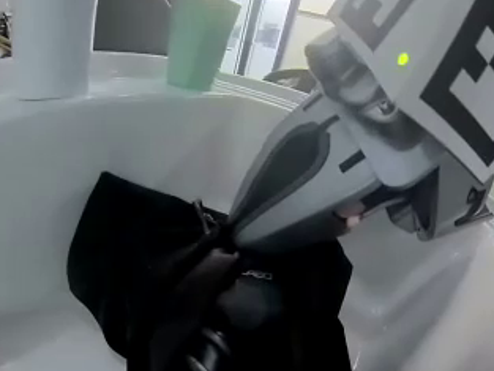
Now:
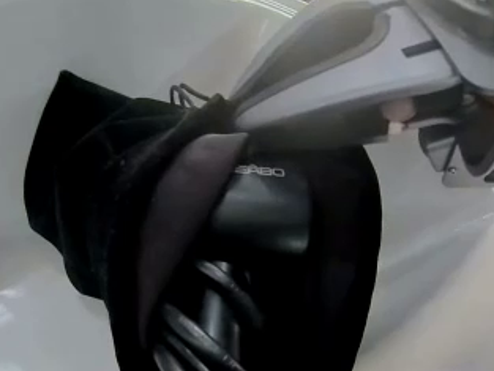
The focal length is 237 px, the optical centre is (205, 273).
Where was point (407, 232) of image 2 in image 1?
[402, 272]
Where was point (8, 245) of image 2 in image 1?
[40, 310]
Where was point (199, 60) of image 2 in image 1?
[197, 150]
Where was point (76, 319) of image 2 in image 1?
out of view
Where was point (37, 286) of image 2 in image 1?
[63, 345]
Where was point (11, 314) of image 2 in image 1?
out of view
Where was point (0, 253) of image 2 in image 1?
[32, 316]
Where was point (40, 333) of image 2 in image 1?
out of view
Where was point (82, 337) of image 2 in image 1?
out of view
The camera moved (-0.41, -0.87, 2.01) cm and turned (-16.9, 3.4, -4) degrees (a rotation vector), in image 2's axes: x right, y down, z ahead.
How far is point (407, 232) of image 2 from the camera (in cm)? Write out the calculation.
Same point in image 1: (402, 272)
Lens distortion: too large to triangulate
Depth ≈ 18.3 cm
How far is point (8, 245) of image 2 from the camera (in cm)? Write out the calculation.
Same point in image 1: (40, 310)
Lens distortion: too large to triangulate
Depth ≈ 13.3 cm
